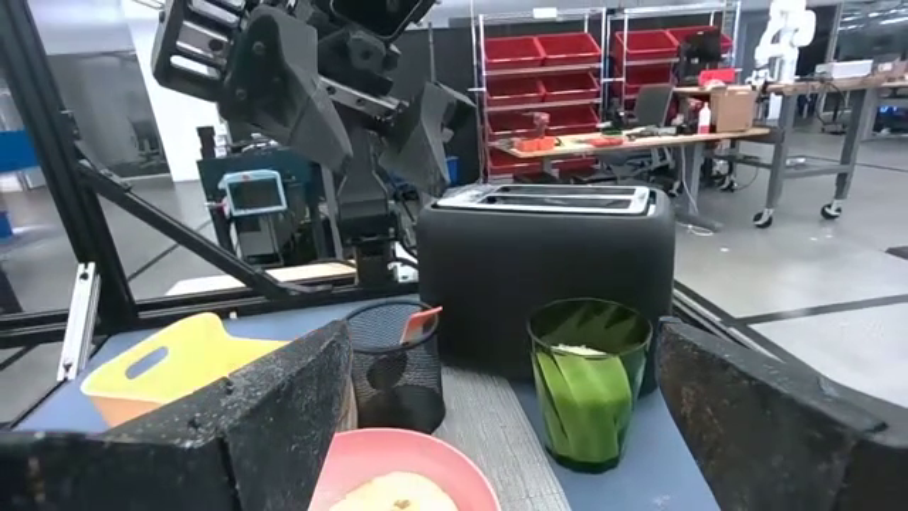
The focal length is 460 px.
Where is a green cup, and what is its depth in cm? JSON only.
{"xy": [585, 375], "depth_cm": 31.3}
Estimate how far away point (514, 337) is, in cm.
43.3
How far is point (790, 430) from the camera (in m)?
0.066
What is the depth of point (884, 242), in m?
2.777
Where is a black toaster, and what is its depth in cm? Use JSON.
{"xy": [546, 277], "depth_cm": 39.0}
